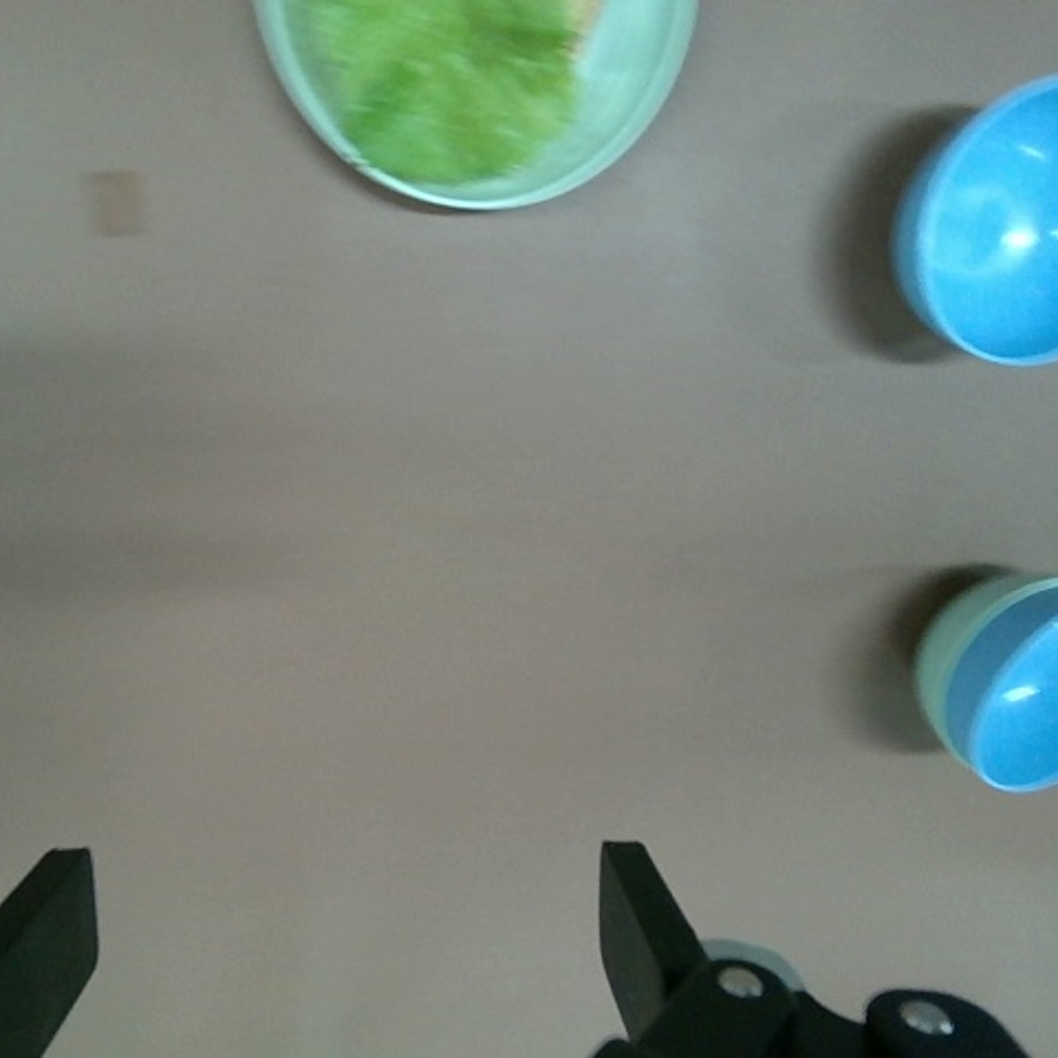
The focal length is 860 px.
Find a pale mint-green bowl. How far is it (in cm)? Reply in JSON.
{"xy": [635, 45], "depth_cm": 40.8}
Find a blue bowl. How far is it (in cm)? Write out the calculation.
Position in the image: (999, 230)
Endpoints: (998, 100), (998, 362)
Apparent size = 362 - 100 = 262 px
Physical size ≈ 12.5 cm
Depth = focal length × physical size / apparent size = 860 × 12.5 / 262 = 41.0 cm
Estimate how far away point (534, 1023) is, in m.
0.610
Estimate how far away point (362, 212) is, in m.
0.431
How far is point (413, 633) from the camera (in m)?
0.505
